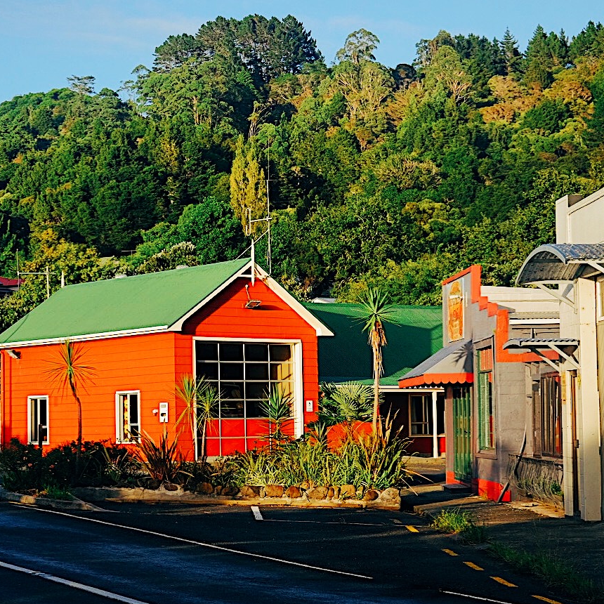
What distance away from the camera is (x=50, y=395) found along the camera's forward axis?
38.4m

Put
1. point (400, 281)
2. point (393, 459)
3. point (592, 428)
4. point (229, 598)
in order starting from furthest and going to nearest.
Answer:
point (400, 281)
point (393, 459)
point (592, 428)
point (229, 598)

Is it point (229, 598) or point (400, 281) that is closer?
point (229, 598)

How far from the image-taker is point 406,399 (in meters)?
43.0

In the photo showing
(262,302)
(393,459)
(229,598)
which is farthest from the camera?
(262,302)

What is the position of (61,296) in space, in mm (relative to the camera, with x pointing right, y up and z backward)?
(-8221, 179, -41827)

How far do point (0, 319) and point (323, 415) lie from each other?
59.1 feet

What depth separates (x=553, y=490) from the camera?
910 inches

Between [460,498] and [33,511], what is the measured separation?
9.09m

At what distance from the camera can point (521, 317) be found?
25468 mm

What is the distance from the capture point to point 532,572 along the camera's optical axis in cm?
1512

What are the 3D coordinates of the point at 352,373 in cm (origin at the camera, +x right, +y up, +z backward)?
(172, -245, -4220)

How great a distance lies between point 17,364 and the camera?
132 ft

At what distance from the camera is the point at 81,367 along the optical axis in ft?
120

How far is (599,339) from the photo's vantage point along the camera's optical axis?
2076cm

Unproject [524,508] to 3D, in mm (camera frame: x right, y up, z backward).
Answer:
(4278, -3968, -23760)

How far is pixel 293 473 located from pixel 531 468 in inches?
192

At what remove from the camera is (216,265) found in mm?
36173

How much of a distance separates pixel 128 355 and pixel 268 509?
479 inches

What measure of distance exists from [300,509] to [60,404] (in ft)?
51.6

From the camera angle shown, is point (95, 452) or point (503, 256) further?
point (503, 256)

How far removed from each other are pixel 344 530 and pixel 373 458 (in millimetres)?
5277

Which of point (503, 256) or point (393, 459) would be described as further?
point (503, 256)
